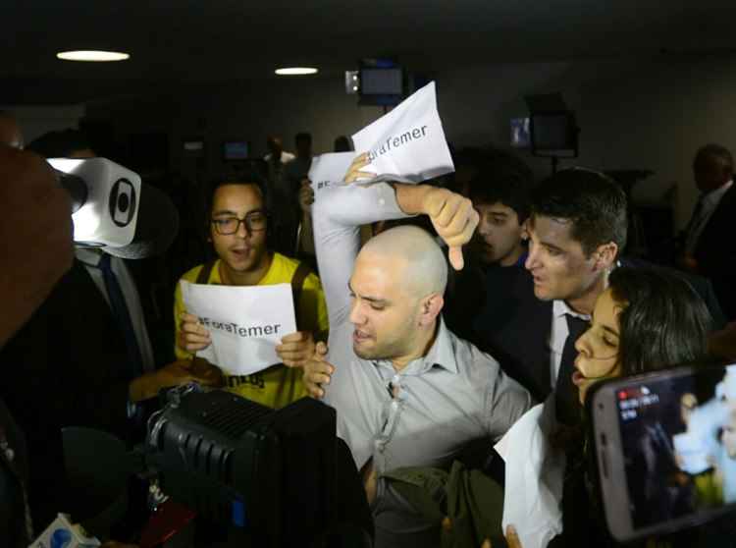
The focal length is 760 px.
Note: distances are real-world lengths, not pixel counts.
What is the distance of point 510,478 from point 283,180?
20.4 feet

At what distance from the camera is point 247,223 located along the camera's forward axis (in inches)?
79.7

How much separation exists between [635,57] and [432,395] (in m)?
6.82

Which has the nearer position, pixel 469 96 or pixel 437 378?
pixel 437 378

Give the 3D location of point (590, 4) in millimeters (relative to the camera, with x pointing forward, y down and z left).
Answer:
(3873, -1368, -1129)

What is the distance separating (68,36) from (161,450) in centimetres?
437

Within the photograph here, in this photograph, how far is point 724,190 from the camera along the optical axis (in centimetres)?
467

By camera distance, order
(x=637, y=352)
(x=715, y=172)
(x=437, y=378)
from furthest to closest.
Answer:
(x=715, y=172) > (x=437, y=378) > (x=637, y=352)

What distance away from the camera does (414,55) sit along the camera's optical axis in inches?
246

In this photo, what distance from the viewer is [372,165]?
143 centimetres

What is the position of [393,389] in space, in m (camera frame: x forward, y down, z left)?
(1.54, 0.23, -0.05)

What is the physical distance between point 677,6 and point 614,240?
265 cm

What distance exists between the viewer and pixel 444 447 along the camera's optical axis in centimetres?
147

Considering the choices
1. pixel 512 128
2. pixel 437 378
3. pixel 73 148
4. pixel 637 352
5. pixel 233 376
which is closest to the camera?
pixel 637 352

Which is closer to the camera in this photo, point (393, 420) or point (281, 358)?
point (393, 420)

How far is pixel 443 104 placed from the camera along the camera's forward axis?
877 centimetres

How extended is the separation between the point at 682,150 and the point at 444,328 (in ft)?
21.7

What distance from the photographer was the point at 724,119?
7.18 meters

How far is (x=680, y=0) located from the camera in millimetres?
3828

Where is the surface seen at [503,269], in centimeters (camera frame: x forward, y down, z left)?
(229, -1, -41)

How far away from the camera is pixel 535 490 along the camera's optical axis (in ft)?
4.02

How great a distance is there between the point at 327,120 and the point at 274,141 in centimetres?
177

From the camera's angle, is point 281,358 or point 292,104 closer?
point 281,358
